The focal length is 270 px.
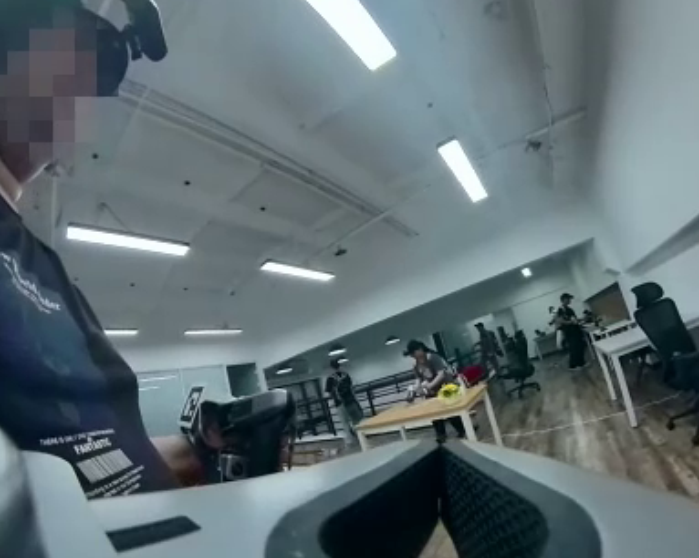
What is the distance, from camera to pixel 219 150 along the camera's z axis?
2723mm

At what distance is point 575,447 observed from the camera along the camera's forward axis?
4.895 feet

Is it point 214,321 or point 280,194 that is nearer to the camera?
point 280,194

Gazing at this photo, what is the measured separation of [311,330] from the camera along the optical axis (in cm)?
606.8

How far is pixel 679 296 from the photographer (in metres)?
1.363

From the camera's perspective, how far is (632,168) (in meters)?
1.450

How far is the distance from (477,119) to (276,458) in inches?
125.12

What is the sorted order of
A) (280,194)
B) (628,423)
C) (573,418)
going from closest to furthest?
1. (628,423)
2. (573,418)
3. (280,194)

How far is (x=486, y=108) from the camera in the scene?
2323 mm

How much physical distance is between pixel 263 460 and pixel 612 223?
3.876 metres

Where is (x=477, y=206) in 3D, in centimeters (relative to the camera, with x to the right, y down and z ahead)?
(194.8, -119.0, 397.7)

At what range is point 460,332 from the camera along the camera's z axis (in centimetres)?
487.1

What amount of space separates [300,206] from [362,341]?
319.4 cm

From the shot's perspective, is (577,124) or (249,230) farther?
(249,230)

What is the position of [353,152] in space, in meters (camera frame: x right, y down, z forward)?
(-0.008, -1.372, 2.951)

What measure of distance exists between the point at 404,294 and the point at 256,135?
328.0cm

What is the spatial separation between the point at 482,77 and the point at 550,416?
371.2cm

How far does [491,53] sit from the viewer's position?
1752 mm

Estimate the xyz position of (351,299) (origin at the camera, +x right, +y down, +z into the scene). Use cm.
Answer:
(2.7, 40.2, 544.2)

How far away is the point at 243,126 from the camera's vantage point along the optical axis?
7.909 feet

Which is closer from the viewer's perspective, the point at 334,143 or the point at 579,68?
the point at 579,68

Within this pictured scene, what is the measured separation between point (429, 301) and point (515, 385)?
8.358 ft

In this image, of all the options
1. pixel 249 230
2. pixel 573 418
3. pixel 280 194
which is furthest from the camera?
pixel 249 230
